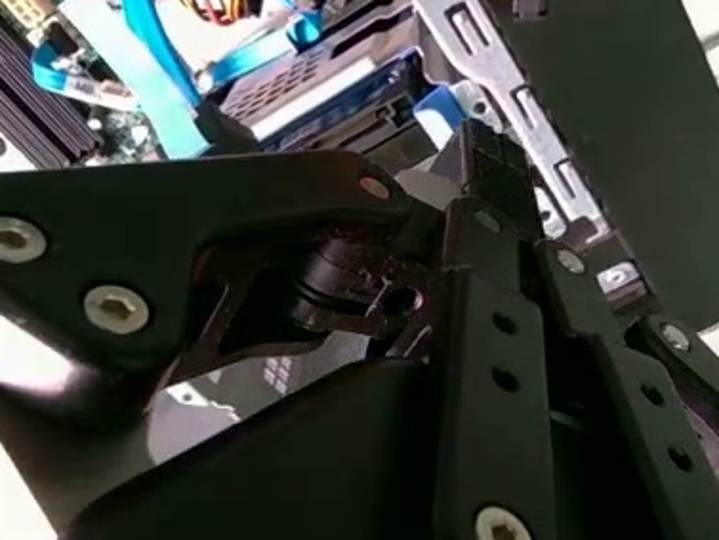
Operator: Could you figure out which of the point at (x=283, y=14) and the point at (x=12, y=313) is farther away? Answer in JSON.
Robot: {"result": "point at (x=283, y=14)"}
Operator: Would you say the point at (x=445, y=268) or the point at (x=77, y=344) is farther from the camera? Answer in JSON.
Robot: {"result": "point at (x=445, y=268)"}
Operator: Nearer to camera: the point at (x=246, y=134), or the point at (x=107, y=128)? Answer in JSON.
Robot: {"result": "point at (x=246, y=134)"}
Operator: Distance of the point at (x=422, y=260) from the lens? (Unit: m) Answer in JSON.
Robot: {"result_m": 0.118}
